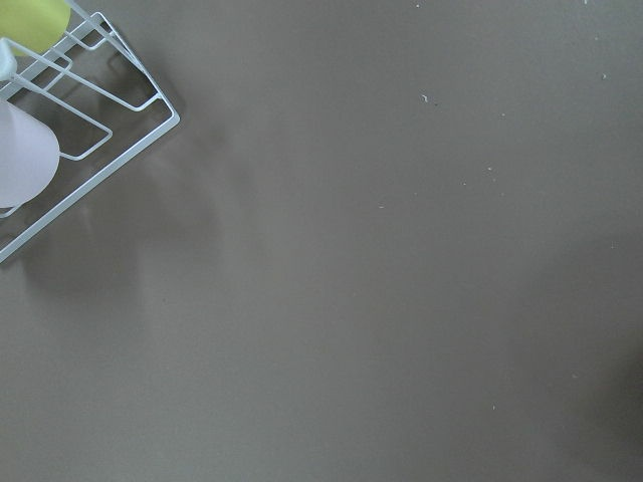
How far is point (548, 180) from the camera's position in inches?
15.74

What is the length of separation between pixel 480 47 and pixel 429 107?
70 mm

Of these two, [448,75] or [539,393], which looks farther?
[448,75]

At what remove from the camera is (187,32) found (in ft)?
1.44

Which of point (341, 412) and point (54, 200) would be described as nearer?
point (341, 412)

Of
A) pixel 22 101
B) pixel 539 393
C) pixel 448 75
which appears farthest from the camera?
pixel 22 101

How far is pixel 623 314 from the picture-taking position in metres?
0.39

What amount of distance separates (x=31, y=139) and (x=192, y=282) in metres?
0.17

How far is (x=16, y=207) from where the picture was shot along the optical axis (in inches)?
17.24

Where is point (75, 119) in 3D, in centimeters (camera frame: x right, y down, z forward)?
(-23.3, -11.7, 44.1)

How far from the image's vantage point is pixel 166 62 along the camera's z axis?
1.441ft

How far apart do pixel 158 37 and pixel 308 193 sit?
20.9cm

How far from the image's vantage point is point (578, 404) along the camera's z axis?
385 millimetres

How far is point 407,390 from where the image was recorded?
398 millimetres

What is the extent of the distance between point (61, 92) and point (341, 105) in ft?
0.88

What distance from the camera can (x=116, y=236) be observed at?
432 millimetres

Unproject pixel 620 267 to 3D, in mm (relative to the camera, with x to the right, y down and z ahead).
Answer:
(249, 20, 390)

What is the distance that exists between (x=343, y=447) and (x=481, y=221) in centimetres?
22.7

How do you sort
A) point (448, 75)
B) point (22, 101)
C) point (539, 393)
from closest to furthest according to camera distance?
1. point (539, 393)
2. point (448, 75)
3. point (22, 101)

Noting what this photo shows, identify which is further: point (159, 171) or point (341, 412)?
point (159, 171)

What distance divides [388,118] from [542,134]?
13.3 centimetres

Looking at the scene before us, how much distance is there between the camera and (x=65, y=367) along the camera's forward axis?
0.43 m

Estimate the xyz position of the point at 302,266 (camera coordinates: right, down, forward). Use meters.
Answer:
(-0.017, 0.020, 0.414)
